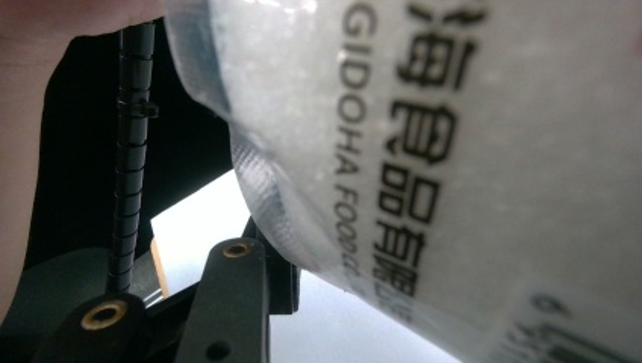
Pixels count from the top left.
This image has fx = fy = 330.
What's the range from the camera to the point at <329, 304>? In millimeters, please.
241 millimeters
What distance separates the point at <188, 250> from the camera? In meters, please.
0.33 meters
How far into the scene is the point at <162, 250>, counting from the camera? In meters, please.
0.35 meters
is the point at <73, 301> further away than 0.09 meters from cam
yes
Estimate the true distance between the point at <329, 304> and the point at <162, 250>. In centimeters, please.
20 centimeters
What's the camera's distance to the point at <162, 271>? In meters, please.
0.32 meters
